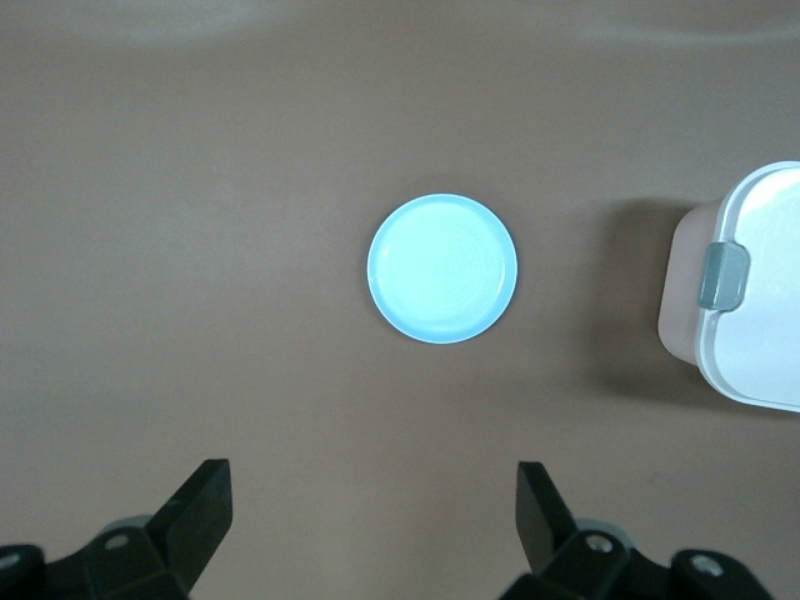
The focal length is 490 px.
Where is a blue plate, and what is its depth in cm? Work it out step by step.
Pixel: (443, 268)
Endpoints: (366, 268), (518, 268)
Size in the image = 518 - 366 = 152 px
Physical size ~ 18.9 cm
Depth = focal length * physical size / size in the image = 490 * 18.9 / 152 = 60.9 cm
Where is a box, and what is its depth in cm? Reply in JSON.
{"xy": [763, 325], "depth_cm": 46.4}
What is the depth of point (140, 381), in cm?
64.0
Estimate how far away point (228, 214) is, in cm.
62.3
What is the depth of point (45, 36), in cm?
61.2
